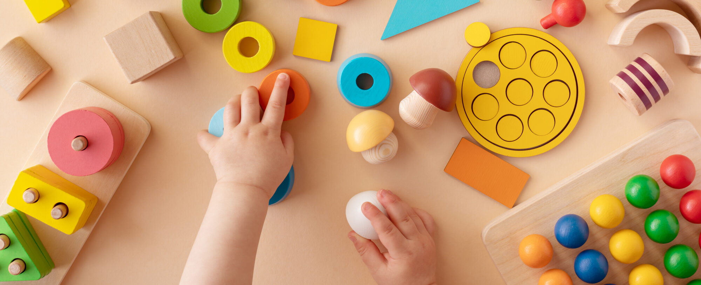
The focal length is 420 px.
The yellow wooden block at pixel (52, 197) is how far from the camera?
0.38 metres
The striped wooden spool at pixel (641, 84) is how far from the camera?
0.38 metres
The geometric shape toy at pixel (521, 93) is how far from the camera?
0.40 metres
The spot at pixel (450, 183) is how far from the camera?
0.41 metres
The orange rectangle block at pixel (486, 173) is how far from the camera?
0.41 metres
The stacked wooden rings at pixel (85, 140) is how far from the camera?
0.37 metres
